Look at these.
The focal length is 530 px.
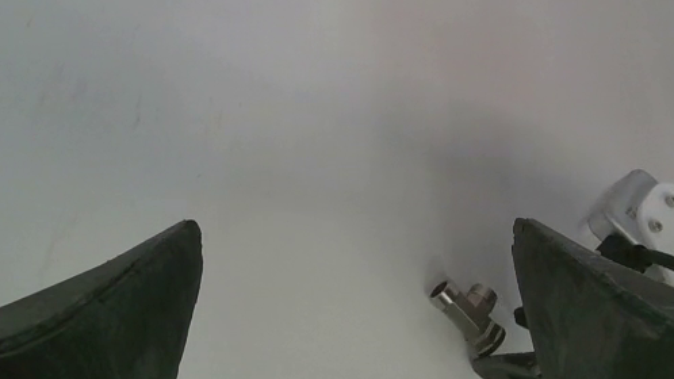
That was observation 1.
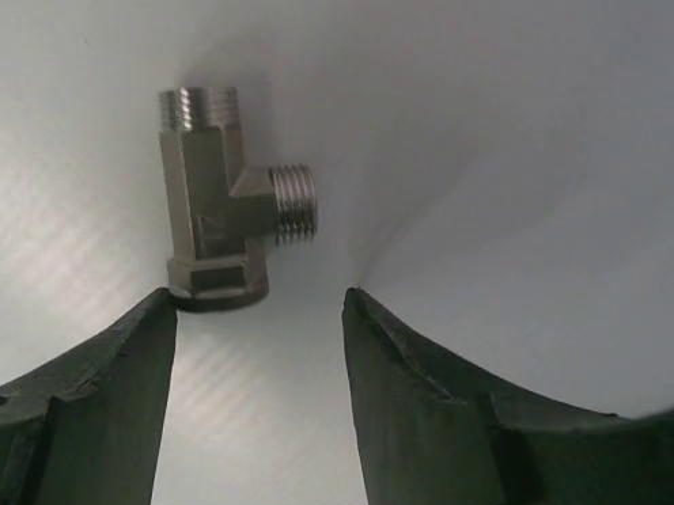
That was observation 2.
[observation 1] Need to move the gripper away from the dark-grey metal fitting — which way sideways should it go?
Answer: left
